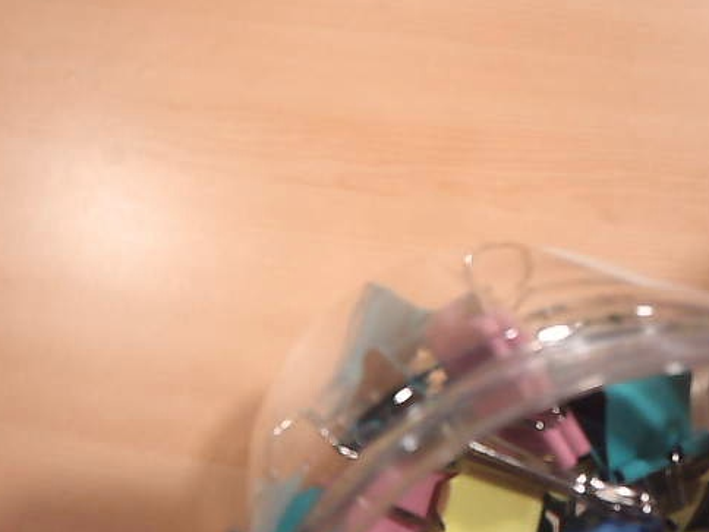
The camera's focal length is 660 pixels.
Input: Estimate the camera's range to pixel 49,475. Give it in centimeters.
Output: 26.4
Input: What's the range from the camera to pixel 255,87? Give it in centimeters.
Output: 31.4
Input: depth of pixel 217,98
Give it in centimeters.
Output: 31.4
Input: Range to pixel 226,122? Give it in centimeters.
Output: 30.9
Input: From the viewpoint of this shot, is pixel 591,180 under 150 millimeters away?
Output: no
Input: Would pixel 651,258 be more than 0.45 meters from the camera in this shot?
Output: no
